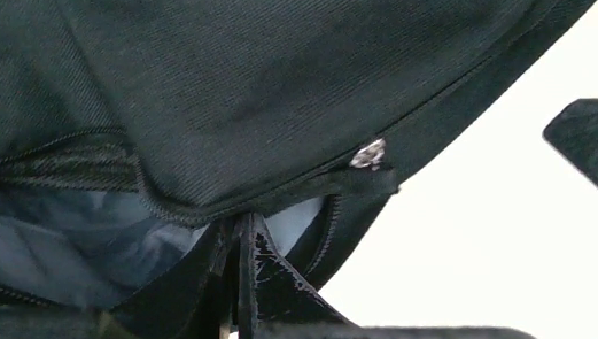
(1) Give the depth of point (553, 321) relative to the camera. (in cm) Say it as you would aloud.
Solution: twenty-eight centimetres
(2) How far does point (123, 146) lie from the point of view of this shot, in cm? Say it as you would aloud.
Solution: seventeen centimetres
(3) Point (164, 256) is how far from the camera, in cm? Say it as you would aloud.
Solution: eighteen centimetres
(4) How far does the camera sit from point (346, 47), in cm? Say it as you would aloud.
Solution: fifteen centimetres
